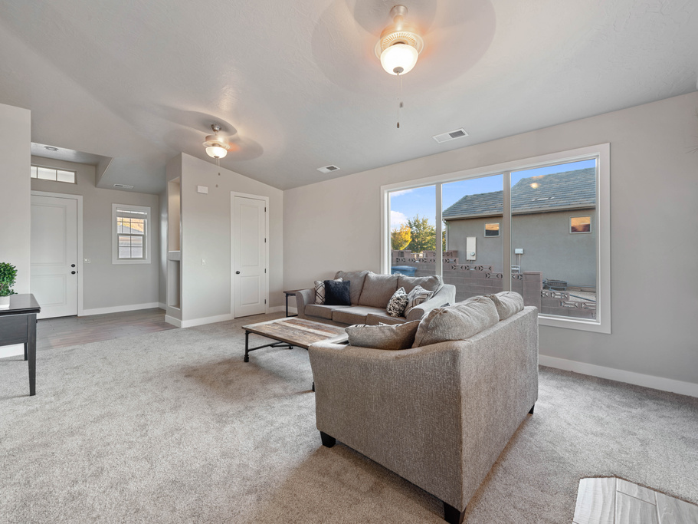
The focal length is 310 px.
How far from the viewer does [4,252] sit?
3.77 metres

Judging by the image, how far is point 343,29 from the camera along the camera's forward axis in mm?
2393

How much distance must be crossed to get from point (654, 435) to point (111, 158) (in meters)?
7.26

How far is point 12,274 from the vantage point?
283 centimetres

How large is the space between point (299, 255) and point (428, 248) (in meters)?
2.79

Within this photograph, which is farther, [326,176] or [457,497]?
[326,176]

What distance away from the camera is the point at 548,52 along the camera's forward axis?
2404mm

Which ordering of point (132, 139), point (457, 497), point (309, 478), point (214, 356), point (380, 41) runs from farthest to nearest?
point (132, 139), point (214, 356), point (380, 41), point (309, 478), point (457, 497)

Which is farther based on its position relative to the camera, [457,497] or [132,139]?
[132,139]

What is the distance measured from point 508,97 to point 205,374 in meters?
3.92

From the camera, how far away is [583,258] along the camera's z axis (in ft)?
10.8

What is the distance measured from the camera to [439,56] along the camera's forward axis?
2.52 meters

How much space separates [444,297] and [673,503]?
7.87 ft

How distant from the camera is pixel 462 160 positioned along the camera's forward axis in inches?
158

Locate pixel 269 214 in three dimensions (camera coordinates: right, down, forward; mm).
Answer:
(-1637, -975, 6395)

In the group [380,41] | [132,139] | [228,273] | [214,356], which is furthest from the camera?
[228,273]

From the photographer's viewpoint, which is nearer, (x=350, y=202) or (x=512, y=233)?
(x=512, y=233)

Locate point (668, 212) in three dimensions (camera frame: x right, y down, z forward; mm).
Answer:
(2799, -431, 2806)

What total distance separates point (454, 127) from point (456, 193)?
2.96ft

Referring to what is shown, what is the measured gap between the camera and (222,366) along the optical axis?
331 cm

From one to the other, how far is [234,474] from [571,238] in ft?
12.1

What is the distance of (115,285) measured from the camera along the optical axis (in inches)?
254

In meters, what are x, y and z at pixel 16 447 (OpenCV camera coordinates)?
(-2.05, 1.14, 1.89)
